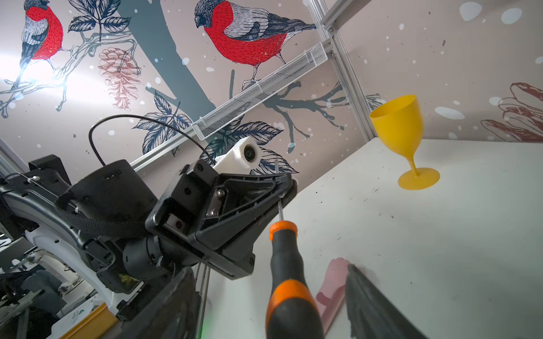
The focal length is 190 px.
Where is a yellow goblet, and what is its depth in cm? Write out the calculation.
Position in the image: (402, 129)
Endpoints: (390, 101), (428, 187)
Size in pixels = √((428 − 390)² + (187 − 101)²) = 94 px
True size ≈ 18.3 cm
Depth = focal length × true size / size in pixels = 190 × 18.3 / 94 = 37.0 cm
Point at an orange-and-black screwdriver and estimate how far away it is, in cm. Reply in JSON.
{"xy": [286, 264], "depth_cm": 10.1}
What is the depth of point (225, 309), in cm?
41.2
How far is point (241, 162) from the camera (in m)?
0.232
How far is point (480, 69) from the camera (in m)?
0.384
